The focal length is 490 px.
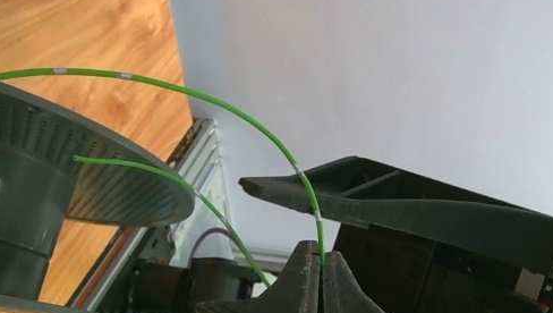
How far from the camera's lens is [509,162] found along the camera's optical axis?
0.722 metres

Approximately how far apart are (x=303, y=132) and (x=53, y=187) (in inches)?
22.67

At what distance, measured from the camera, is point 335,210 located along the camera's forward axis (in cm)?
17.8

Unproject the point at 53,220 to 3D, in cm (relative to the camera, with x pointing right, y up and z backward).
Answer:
(-10.1, -3.0, -23.2)

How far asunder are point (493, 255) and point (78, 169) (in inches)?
7.06

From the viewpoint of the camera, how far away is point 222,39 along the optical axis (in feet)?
2.393

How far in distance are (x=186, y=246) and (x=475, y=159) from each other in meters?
0.460

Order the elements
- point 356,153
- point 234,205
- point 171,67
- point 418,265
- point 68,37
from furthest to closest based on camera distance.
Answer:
point 234,205 > point 356,153 > point 171,67 > point 68,37 > point 418,265

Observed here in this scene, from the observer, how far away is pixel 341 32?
0.682 meters

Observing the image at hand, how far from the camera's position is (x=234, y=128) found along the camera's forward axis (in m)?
0.827

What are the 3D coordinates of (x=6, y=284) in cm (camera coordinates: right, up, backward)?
(-11.0, -5.3, -20.7)

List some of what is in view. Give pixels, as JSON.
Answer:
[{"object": "green cable", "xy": [172, 87]}]

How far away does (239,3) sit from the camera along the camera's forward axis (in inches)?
27.40

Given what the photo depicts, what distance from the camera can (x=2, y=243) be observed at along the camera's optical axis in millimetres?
209

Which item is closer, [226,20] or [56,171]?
[56,171]

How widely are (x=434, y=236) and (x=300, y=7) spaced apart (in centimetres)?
55.0

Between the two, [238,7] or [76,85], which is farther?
[238,7]

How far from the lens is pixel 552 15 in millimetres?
601
